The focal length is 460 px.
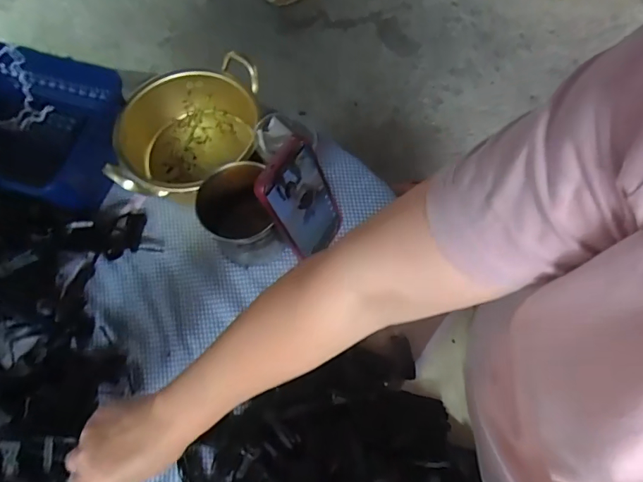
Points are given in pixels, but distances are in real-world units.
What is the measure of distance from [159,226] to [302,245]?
0.631ft

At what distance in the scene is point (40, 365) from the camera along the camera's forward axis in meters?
0.472

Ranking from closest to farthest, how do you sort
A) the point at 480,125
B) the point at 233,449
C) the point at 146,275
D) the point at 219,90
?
the point at 233,449 → the point at 146,275 → the point at 219,90 → the point at 480,125

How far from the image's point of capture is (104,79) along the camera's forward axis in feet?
1.888

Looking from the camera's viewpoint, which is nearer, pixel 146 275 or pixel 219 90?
pixel 146 275

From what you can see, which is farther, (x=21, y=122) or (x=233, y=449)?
(x=21, y=122)

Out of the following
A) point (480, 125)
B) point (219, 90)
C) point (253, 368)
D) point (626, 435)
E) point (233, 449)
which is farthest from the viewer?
point (480, 125)

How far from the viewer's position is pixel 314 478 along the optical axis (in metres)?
0.419

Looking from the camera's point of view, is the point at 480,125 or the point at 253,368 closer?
the point at 253,368

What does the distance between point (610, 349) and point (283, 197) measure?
1.029 feet

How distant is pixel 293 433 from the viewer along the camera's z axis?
1.457 feet

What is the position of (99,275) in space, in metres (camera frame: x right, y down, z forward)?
(-0.270, 0.042, 0.556)

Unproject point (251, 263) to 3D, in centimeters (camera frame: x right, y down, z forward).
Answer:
(-8.4, 2.7, 54.6)

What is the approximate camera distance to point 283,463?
0.433 metres

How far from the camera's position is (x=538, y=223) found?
214 millimetres

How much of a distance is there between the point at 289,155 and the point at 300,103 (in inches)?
49.28

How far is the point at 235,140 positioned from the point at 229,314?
0.242 m

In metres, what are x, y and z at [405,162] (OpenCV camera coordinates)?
(0.290, -0.273, 1.591)

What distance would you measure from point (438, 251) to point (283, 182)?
8.83 inches

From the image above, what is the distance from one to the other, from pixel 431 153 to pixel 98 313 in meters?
1.276

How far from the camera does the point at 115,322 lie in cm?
52.7

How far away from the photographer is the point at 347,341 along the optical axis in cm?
32.5

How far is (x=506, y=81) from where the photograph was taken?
5.275 feet
